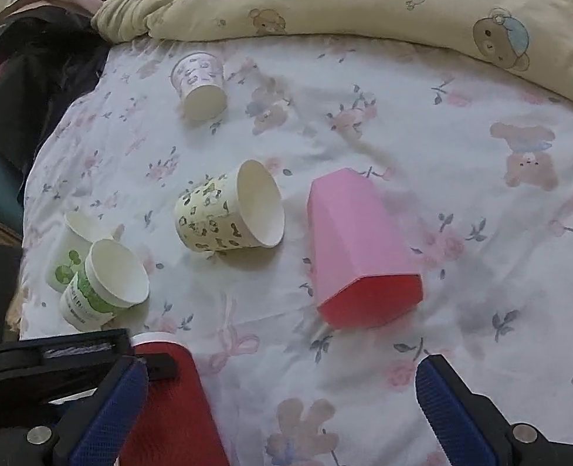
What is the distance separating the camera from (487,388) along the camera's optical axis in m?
0.178

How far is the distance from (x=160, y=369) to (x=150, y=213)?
223mm

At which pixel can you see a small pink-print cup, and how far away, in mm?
[202,84], 390 mm

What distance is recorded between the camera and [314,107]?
34.5 cm

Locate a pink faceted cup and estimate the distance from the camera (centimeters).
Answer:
[354, 252], 19.8 centimeters

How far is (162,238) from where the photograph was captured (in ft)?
1.199

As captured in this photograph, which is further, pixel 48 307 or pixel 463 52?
pixel 48 307

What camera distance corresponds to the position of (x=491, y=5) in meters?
0.224

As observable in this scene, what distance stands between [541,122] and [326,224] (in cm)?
19.4

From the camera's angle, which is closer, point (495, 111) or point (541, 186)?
point (541, 186)

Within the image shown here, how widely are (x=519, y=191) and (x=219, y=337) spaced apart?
0.255m

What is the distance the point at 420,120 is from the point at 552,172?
11.8cm

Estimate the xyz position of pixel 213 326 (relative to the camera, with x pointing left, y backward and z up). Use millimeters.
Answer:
(60, -286, -77)

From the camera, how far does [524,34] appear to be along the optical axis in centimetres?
21.3

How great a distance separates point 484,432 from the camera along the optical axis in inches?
2.65

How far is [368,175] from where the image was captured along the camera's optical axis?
287mm

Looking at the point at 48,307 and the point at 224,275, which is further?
the point at 48,307

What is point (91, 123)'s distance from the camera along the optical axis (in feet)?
1.891

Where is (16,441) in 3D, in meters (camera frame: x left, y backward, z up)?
(0.066, -0.058, -0.049)
